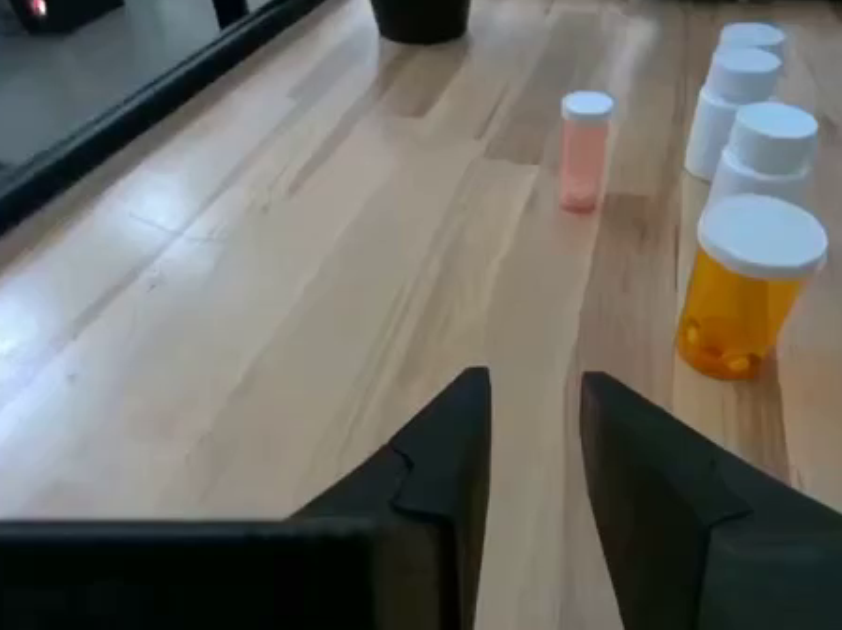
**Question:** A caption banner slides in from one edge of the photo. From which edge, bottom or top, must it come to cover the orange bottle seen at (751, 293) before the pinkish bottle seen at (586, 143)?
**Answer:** bottom

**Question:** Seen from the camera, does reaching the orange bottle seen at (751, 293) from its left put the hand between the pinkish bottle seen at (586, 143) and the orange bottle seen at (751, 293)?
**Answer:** yes

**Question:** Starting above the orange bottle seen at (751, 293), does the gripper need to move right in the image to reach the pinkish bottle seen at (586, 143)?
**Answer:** no

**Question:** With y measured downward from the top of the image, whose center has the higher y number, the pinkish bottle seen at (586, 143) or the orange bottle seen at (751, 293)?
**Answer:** the orange bottle

